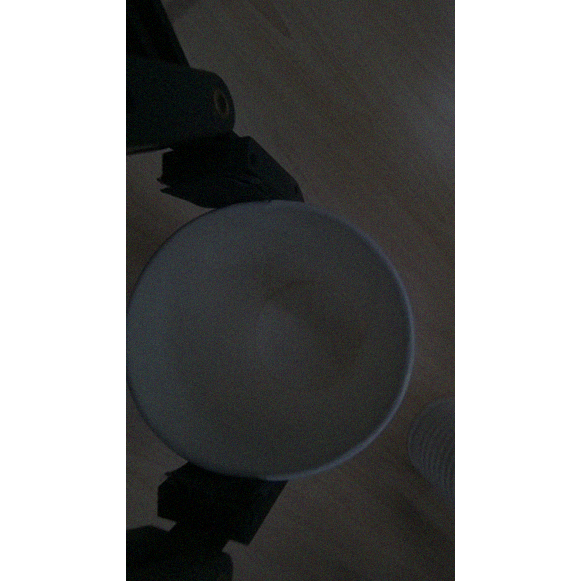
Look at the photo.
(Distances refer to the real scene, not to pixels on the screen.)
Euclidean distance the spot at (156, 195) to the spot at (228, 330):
11.8 cm
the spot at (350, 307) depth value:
11.9 cm
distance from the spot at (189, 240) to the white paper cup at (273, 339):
6.6 cm
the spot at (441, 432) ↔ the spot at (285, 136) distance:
24.9 cm
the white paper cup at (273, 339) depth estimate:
13.3 cm
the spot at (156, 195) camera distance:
18.2 cm
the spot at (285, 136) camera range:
20.0 cm
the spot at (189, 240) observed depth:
8.2 cm
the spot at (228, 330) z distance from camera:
11.0 cm
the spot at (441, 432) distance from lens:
23.1 cm
